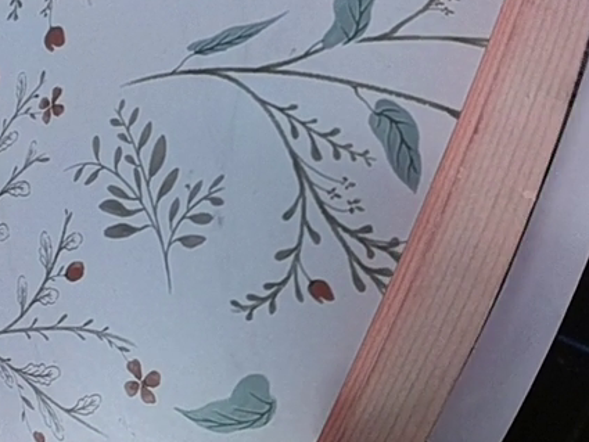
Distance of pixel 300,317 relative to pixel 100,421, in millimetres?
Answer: about 72 mm
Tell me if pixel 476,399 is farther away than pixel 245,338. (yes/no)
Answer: no
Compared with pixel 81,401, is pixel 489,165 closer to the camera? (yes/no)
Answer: yes
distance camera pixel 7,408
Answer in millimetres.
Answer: about 137 mm
